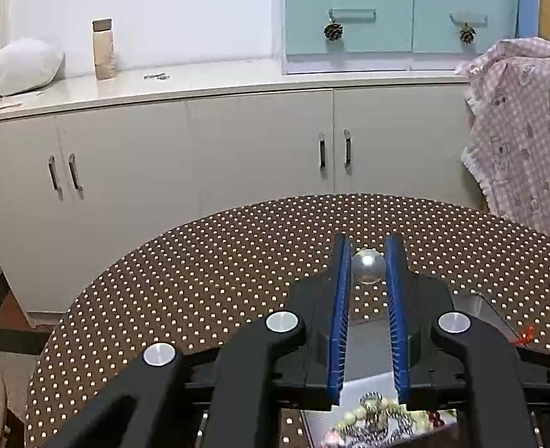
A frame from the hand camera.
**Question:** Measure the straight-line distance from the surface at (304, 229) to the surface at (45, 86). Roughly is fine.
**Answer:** 1185 millimeters

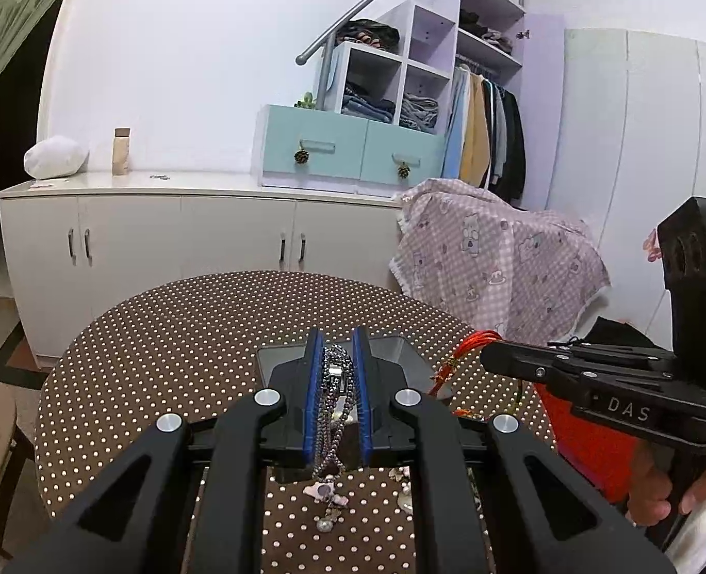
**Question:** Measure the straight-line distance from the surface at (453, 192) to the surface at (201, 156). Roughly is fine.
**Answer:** 1069 millimeters

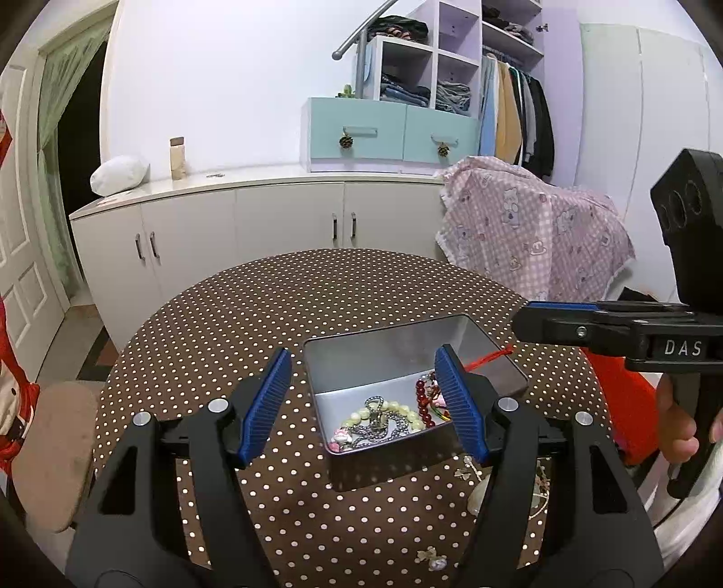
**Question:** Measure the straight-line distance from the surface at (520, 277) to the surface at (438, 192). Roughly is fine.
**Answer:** 470 millimeters

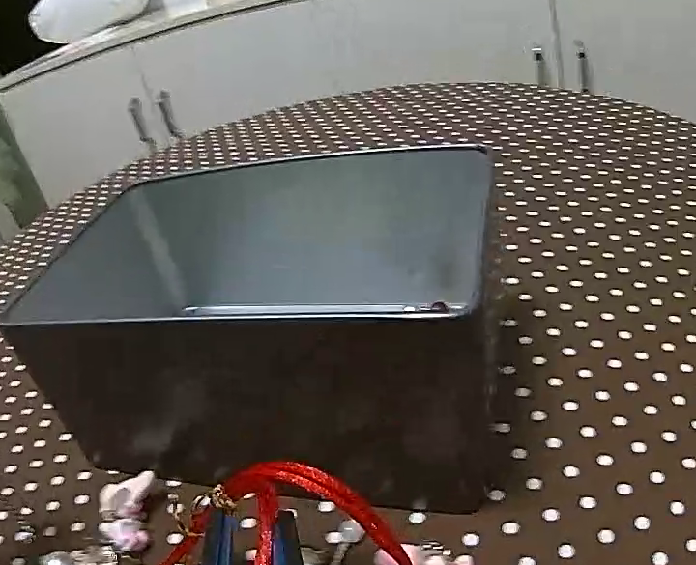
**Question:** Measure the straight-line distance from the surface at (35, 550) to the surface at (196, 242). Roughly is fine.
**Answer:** 134 millimeters

